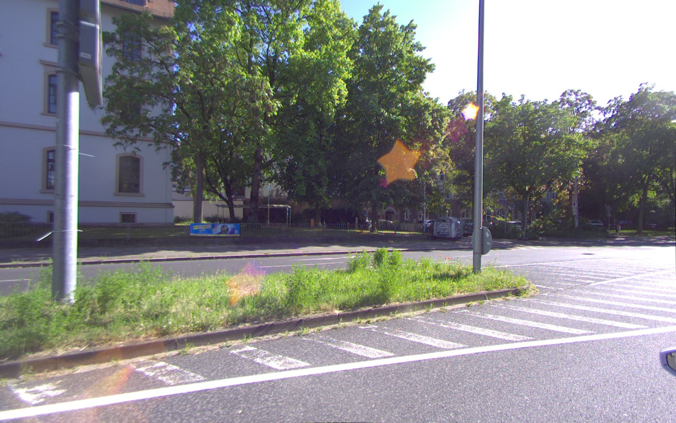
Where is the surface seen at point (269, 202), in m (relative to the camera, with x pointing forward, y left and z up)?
(44.82, 9.14, 1.49)

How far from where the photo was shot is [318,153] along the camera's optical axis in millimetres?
25473

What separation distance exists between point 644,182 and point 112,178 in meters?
56.1

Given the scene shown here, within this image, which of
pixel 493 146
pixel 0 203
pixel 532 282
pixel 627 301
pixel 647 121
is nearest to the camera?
pixel 627 301

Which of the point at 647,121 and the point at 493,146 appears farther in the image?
the point at 647,121

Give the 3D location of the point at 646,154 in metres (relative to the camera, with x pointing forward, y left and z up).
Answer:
(32.83, -28.96, 5.40)

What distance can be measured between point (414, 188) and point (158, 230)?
15986 millimetres

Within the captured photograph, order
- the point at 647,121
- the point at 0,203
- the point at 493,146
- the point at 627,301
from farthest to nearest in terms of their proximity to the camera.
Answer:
1. the point at 647,121
2. the point at 493,146
3. the point at 0,203
4. the point at 627,301

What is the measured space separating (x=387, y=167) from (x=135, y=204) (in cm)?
1645

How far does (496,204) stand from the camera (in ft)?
224

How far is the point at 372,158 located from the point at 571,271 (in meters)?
15.8

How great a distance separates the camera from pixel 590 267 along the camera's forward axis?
1010 cm

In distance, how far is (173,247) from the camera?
15.6m

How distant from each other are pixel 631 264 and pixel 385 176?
14402 mm

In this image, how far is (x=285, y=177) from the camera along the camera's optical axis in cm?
2794

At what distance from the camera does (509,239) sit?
24.1 metres

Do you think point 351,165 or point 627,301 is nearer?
point 627,301

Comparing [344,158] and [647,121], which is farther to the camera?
[647,121]

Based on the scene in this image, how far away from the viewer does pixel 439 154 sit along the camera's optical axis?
93.7 ft

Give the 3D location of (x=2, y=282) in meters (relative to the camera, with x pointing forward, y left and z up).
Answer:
(7.75, 7.57, -1.46)

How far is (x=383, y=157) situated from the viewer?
23425mm

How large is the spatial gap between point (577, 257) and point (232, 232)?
15635mm

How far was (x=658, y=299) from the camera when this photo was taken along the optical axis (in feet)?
20.4
